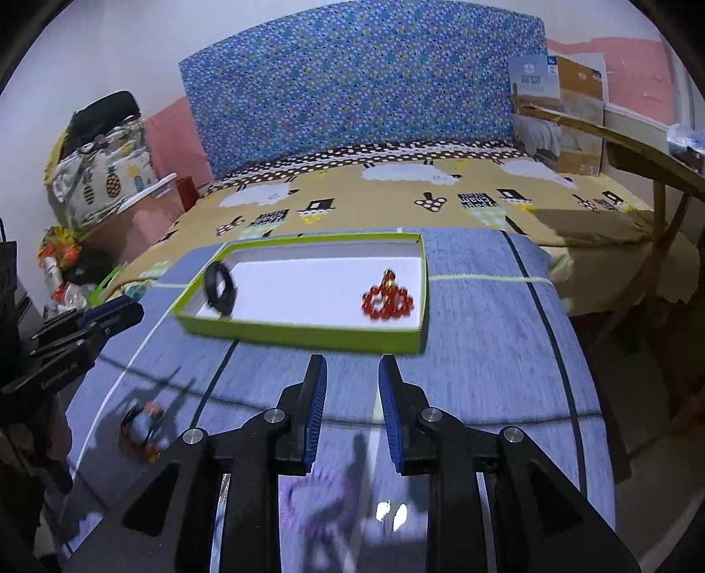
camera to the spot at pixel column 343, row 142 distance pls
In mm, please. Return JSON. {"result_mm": 1205}
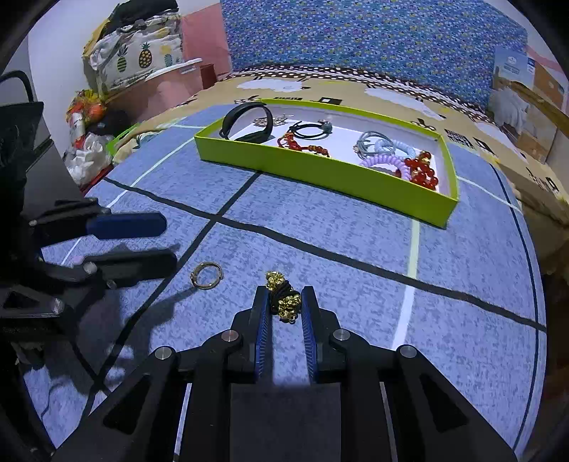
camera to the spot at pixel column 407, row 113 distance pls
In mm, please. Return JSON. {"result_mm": 543}
